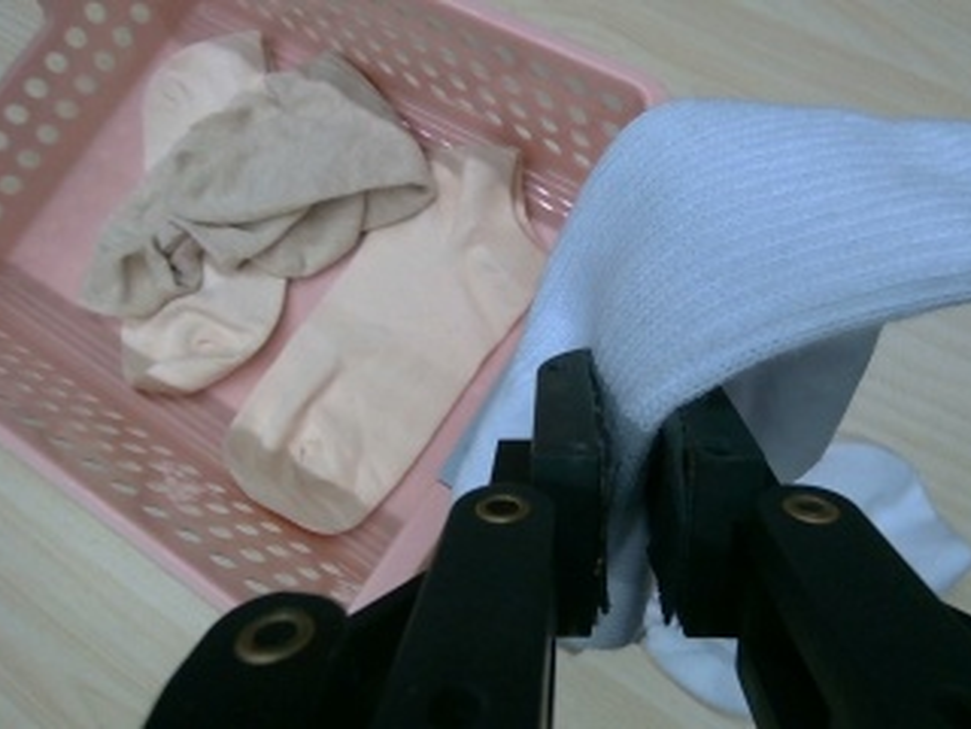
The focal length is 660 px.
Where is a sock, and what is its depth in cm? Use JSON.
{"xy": [350, 402], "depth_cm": 28.2}
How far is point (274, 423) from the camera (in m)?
0.282
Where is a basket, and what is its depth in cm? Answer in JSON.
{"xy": [22, 186], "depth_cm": 31.7}
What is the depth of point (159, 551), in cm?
19.8
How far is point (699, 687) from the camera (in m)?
0.248
